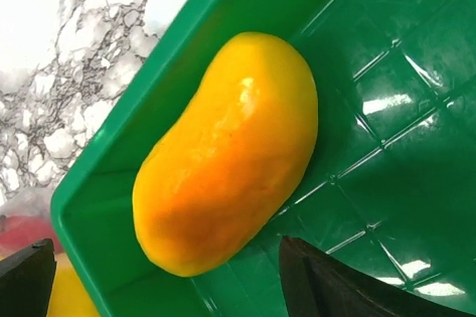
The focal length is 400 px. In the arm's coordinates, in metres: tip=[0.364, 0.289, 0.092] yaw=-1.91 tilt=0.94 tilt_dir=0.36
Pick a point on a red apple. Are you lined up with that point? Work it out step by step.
Red apple: at (10, 234)
Spot straight below the gripper: (208, 234)
Offset right in the image ≈ -0.190 m
Offset up in the image ≈ -0.036 m
Image right, in the arm's axes = (cos(yaw), sin(yaw)) = (cos(-1.91), sin(-1.91)) = (-0.333, -0.943)
Image up, in the arm's axes = (-sin(yaw), cos(yaw)) = (0.943, -0.333)
Move = offset right × image right + offset up × image up = -0.190 × (-0.333, -0.943) + (-0.036) × (0.943, -0.333) = (0.029, 0.191) m
New position = tip + move = (0.364, 0.289) + (0.029, 0.191) = (0.393, 0.480) m
Distance to move = √(0.029² + 0.191²) = 0.193 m
Lined up (within 0.02 m)? 0.193 ≥ 0.02, so no
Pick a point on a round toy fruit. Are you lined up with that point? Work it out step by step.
Round toy fruit: at (226, 165)
Spot straight below the gripper: (208, 234)
Offset right in the image ≈ 0.013 m
Offset up in the image ≈ 0.031 m
Image right, in the arm's axes = (cos(yaw), sin(yaw)) = (cos(-1.91), sin(-1.91)) = (-0.333, -0.943)
Image up, in the arm's axes = (-sin(yaw), cos(yaw)) = (0.943, -0.333)
Move = offset right × image right + offset up × image up = 0.013 × (-0.333, -0.943) + 0.031 × (0.943, -0.333) = (0.025, -0.023) m
New position = tip + move = (0.364, 0.289) + (0.025, -0.023) = (0.389, 0.266) m
Distance to move = √(0.025² + (-0.023)²) = 0.034 m
Lined up (within 0.02 m)? 0.034 ≥ 0.02, so no
